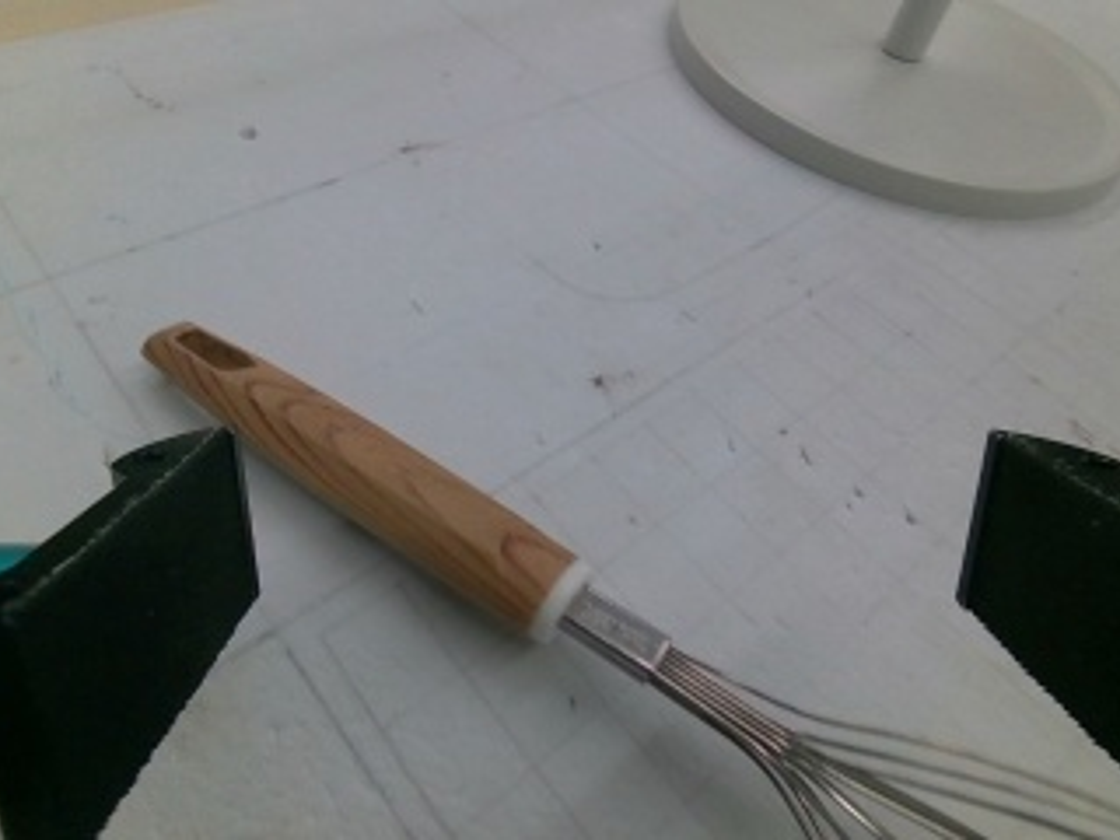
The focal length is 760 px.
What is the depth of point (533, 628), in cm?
14.8
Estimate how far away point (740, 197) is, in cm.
27.7
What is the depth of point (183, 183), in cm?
23.9
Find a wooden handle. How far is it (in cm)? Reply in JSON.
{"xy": [498, 561], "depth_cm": 15.0}
